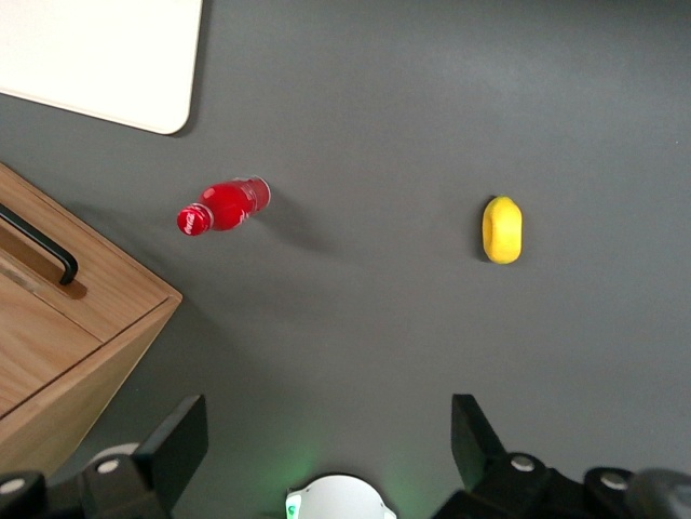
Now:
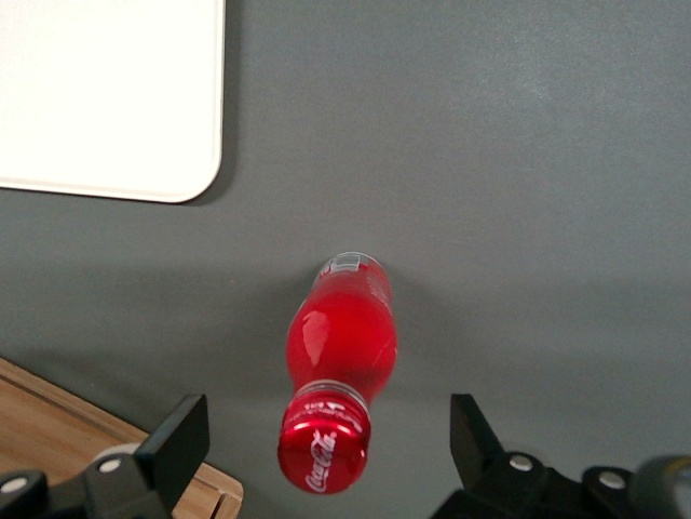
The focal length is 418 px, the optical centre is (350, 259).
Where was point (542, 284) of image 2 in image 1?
[351, 208]
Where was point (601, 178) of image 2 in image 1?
[385, 156]
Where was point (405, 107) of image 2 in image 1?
[287, 102]
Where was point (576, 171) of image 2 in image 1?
[372, 150]
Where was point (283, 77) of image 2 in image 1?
[225, 76]
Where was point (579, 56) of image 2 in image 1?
[377, 90]
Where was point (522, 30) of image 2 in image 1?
[349, 72]
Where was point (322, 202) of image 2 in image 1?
[239, 146]
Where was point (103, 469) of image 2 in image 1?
on the gripper
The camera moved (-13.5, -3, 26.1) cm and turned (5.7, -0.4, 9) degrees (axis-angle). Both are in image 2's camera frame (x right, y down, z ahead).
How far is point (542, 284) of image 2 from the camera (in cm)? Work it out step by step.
Same point in image 1: (351, 208)
Lens distortion: small
Corrected for the turn = (351, 208) rotated by (-5.7, 0.4, -9) degrees = (349, 250)
Shift in x = 349 - 542 = -193 px
Pixels from centre = 349 - 350 = -1 px
Depth = (focal length * move right - pixels from centre * move ahead) / shift = (418 * (-13.5) - (-1) * 26.1) / (-193) = (-5643 - (-26.1)) / (-193) = -5616.9 / (-193) = 29.1 cm
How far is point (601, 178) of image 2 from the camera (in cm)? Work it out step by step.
Same point in image 1: (385, 156)
Lens distortion: small
Corrected for the turn = (385, 156) rotated by (-5.7, 0.4, -9) degrees = (374, 195)
Shift in x = 374 - 601 = -227 px
Pixels from centre = 374 - 350 = 24 px
Depth = (focal length * move right - pixels from centre * move ahead) / shift = (418 * (-13.5) - 24 * 26.1) / (-227) = (-5643 - 626.4) / (-227) = -6269.4 / (-227) = 27.6 cm
